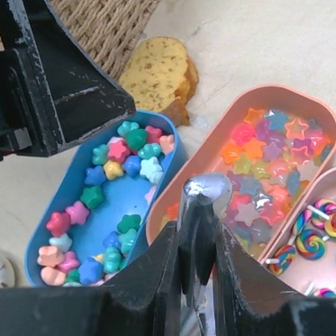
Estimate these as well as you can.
The slim metal utensil at <205, 191> closer than 20 cm to the lens? (Y/N)
Answer: Y.
The point at <301, 119> closer than 60 cm to the lens? (Y/N)
Answer: Y.
The point at <63, 227> closer than 19 cm to the lens? (Y/N)
Answer: N.
The point at <142, 95> closer than 70 cm to the lens? (Y/N)
Answer: Y.
The point at <141, 293> closer than 12 cm to the lens? (Y/N)
Answer: Y.
The point at <194, 80> closer than 75 cm to the lens? (Y/N)
Answer: Y.
Determine the distance from the point at <40, 252> to the point at <141, 293>. Use centimeters. Digits only.
Answer: 27.8
Tell me how far into the scene the point at <95, 232> sits, measured from the camera. Use centimeters. Digits only.
Answer: 35.6
